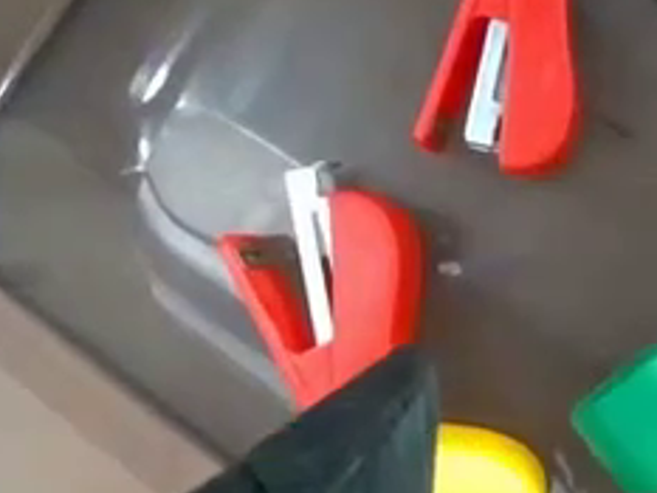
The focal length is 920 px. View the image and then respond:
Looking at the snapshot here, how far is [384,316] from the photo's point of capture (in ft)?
0.499

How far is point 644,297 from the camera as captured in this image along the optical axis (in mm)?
157

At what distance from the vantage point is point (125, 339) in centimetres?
18.9

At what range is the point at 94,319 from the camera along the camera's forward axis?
191 millimetres

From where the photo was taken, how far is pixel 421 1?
0.556 ft

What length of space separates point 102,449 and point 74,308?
2.8 centimetres

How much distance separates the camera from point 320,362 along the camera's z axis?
6.16 inches

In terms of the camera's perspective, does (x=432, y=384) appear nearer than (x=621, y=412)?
Yes

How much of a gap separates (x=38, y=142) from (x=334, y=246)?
0.071 meters

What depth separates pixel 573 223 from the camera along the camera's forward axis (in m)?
0.161

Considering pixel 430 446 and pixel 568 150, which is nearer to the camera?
pixel 430 446

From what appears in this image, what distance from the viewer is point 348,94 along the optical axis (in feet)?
0.572

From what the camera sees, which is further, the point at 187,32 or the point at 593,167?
the point at 187,32

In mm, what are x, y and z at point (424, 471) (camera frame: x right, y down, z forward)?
(10, 24, 98)

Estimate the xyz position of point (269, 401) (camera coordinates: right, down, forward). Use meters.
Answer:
(-0.010, 0.029, 0.179)

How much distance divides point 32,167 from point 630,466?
0.128 m

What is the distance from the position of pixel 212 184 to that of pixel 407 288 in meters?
0.048
